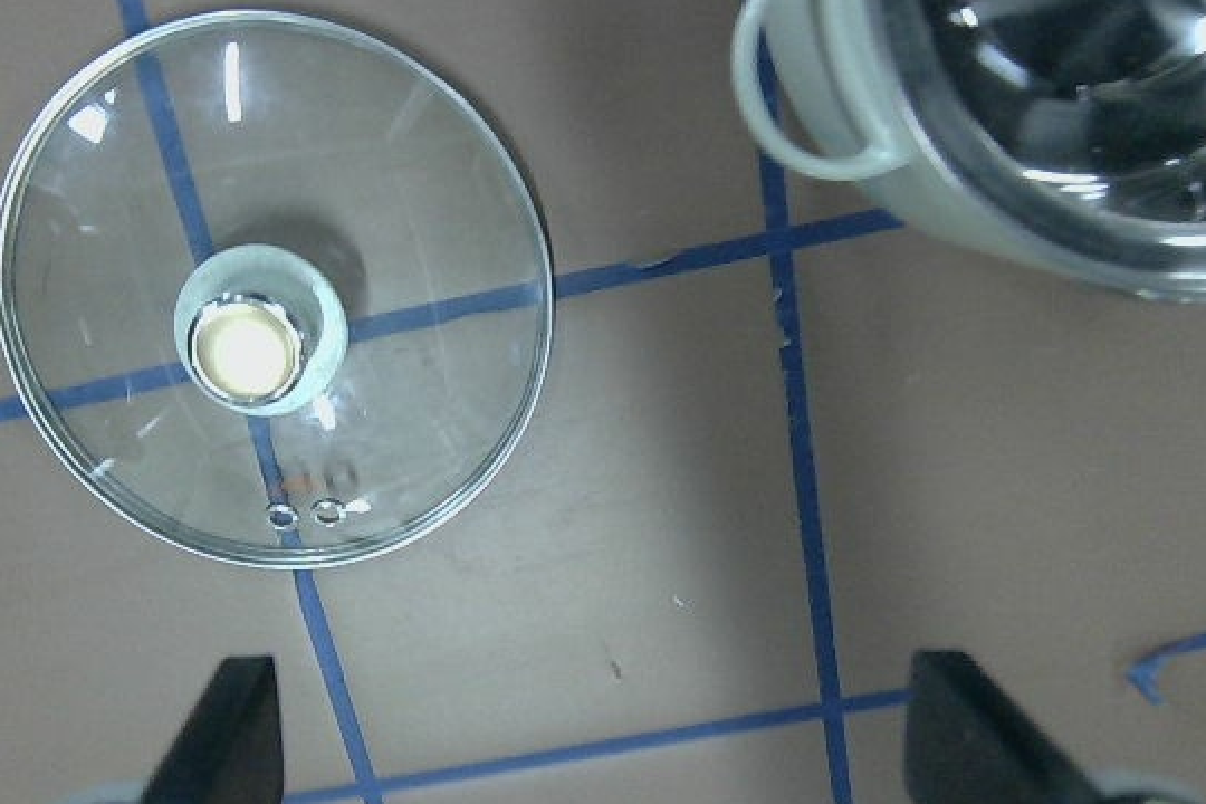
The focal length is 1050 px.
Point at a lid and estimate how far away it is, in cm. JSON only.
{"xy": [271, 273], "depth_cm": 39.8}
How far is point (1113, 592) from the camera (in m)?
0.495
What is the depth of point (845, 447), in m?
0.470
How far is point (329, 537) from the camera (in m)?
0.484
